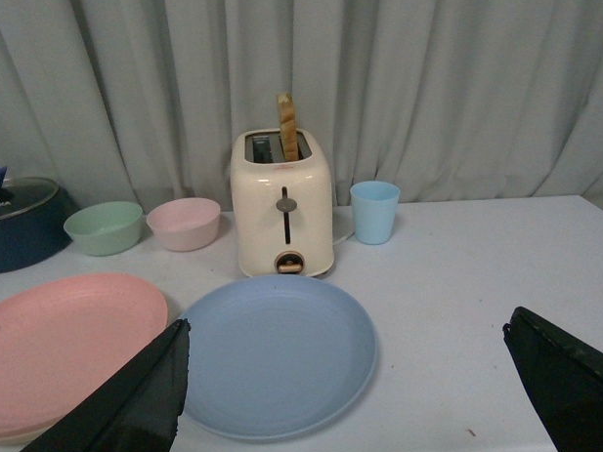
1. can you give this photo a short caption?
toaster and pastel dishes on a white table
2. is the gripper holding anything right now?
no, it's empty
3. Work out how far the spot at pixel (524, 93) is from the blue plate at (279, 355). In cm, please.
56.6 cm
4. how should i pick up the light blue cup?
grip it gently around its sides and keep it upright as you lift.
5. The blue plate at (279, 355) — depth? In cm, please.
42.8 cm
6. What's the range from the camera to the spot at pixel (208, 206)? In cm, please.
69.7 cm
7. Tell me the distance from the viewpoint to the spot at pixel (552, 96). In cm, please.
64.2 cm
